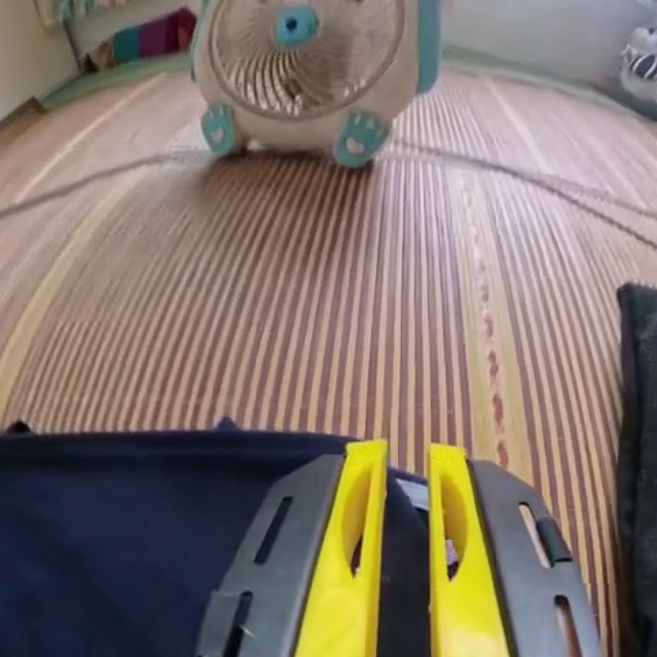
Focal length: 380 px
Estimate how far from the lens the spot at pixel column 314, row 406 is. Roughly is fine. ~0.27 m.
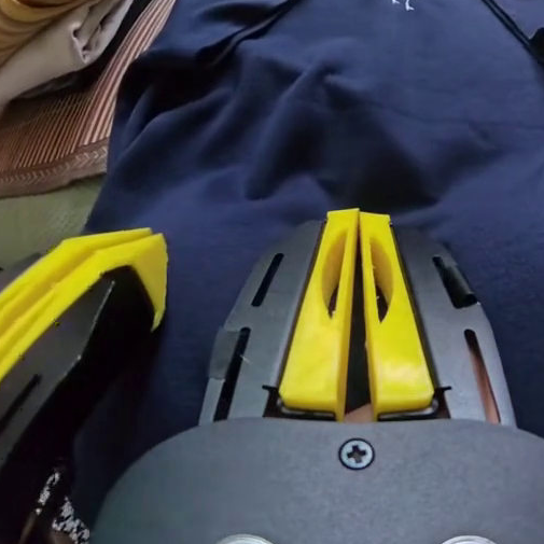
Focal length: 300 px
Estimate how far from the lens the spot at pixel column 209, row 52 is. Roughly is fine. ~0.22 m.
